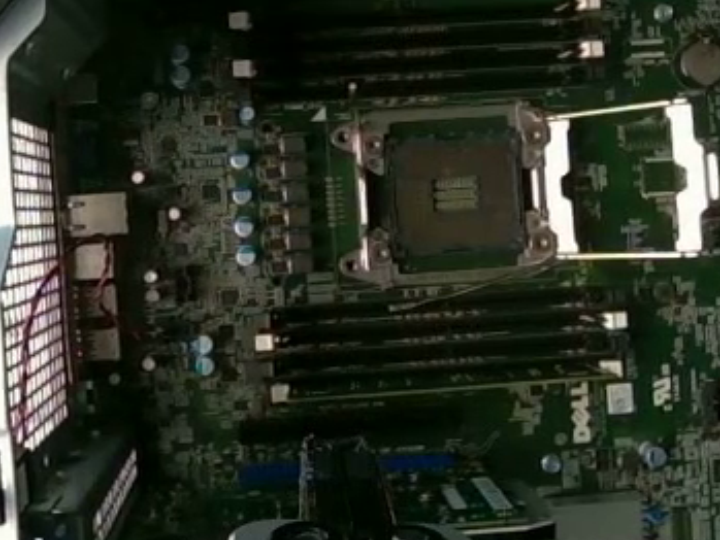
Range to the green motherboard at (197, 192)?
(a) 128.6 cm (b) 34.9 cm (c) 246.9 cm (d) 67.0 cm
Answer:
(b)
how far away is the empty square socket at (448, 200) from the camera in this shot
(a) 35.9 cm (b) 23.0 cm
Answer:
(a)
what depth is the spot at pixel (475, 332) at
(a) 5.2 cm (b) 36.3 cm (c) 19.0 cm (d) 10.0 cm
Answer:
(b)
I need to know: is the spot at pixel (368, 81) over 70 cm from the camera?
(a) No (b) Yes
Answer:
(a)
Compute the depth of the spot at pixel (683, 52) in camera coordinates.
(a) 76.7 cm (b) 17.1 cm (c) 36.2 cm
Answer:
(c)
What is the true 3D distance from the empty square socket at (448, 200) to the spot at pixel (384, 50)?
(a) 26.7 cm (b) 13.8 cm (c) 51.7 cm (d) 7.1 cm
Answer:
(d)
